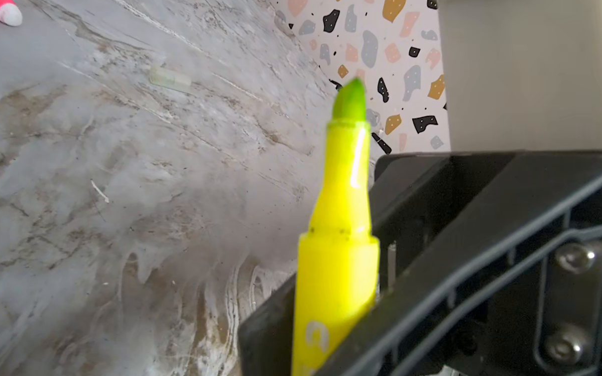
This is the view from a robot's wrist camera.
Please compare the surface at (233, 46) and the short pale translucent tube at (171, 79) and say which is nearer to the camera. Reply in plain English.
The closer one is the short pale translucent tube at (171, 79).
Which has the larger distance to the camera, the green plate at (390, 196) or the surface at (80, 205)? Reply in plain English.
I don't see a green plate.
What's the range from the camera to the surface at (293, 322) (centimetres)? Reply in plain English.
Around 6.6 centimeters.
